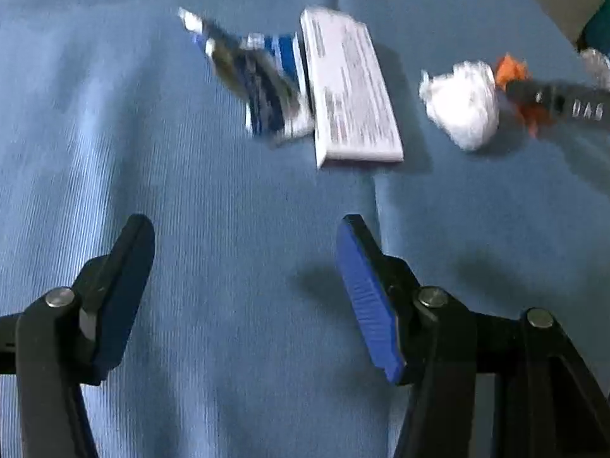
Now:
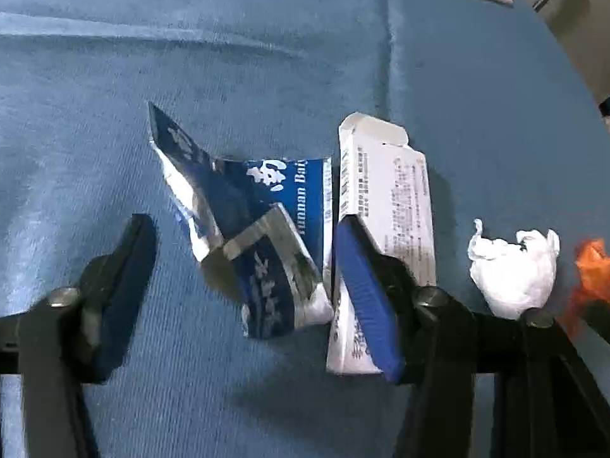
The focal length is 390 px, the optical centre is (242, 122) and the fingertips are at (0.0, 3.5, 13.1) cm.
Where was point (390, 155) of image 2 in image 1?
[339, 26]
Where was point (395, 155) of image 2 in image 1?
[342, 26]
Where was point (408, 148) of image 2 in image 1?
[352, 22]
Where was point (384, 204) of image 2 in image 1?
[338, 59]
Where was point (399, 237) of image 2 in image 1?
[354, 83]
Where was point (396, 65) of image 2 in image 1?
out of view
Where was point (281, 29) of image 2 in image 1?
out of view
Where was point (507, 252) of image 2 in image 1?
[448, 82]
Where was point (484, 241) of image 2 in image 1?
[430, 81]
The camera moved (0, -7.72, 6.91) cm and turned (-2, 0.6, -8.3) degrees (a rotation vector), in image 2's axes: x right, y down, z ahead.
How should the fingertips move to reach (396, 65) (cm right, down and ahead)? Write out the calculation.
Match in image 1: out of view, so can't triangulate
Estimated depth ≈ 23.4 cm
Right of the camera ≈ 9.8 cm
Down from the camera ≈ -3.6 cm
Offset = (right, down, depth) - fingertips = (9.8, -3.6, 23.4) - (0.0, 3.5, 13.1) = (9.8, -7.1, 10.3) cm
Between the fingers? no
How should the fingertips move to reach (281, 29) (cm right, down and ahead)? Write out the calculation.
Match in image 1: out of view, so can't triangulate
Estimated depth ≈ 21.9 cm
Right of the camera = (x - centre x) × depth / focal length = (281 - 242) × 21.9 / 390 = 2.2 cm
Down from the camera = (y - centre y) × depth / focal length = (29 - 122) × 21.9 / 390 = -5.2 cm
Offset = (right, down, depth) - fingertips = (2.2, -5.2, 21.9) - (0.0, 3.5, 13.1) = (2.2, -8.7, 8.8) cm
Between the fingers? no
